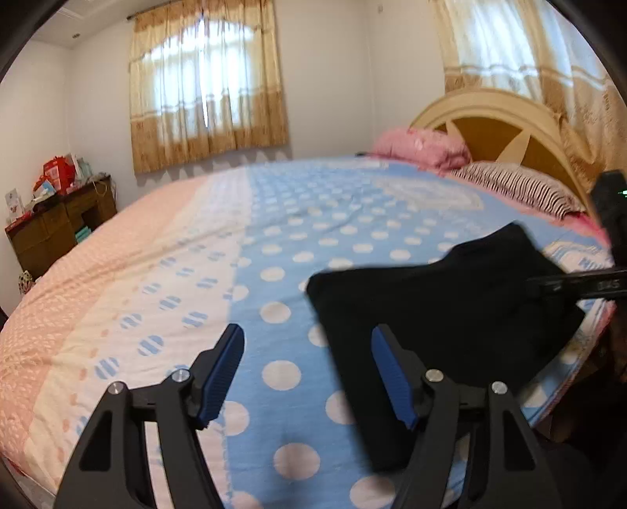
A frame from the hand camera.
Input: Need the closer of the point at (283, 442) and the point at (255, 259) to the camera. Answer in a sentence.
Output: It looks like the point at (283, 442) is nearer.
Input: Is the point at (281, 394) farther from the camera than the point at (337, 260), or is it the other way around? Tell me briefly.
Output: Farther: the point at (337, 260)
Input: If I'm looking through this camera, how far away is the point at (495, 204)? A rough figure will do. Tell me briefly.
Output: 541 mm.
Input: How far does the camera sit from the point at (168, 274)? A rough figure will do. Tell me briefly.
Output: Somewhere near 332 mm.
Input: What distance separates the point at (238, 379) from the camera? A rough figure will do. Tell me briefly.
Output: 174 mm, roughly.
Input: Work out how far the point at (283, 442) is from the point at (238, 379). A rough figure will do. Tell me briefly.
Output: Roughly 64 mm.
Input: need distance the point at (337, 260) to the point at (281, 394)
A rough figure will do. Tell me briefly.
Output: Around 213 mm, point to point.
